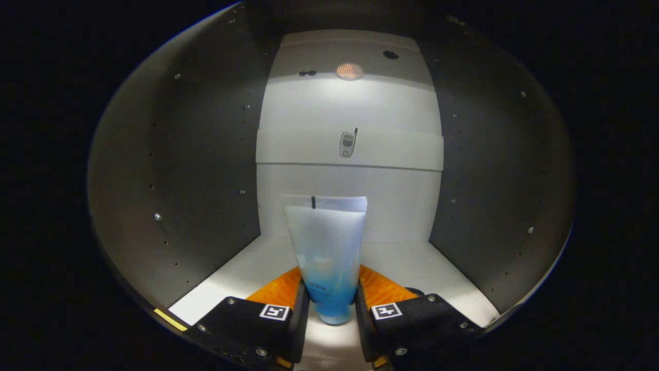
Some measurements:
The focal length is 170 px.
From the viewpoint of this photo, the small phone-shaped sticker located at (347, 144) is 26 centimetres away.
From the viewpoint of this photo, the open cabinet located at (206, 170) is 16 centimetres away.
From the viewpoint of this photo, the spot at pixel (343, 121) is 25 centimetres away.
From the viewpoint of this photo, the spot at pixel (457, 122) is 19 centimetres away.
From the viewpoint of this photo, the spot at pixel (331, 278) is 9 centimetres away.
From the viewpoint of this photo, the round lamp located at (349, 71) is 24 centimetres away.
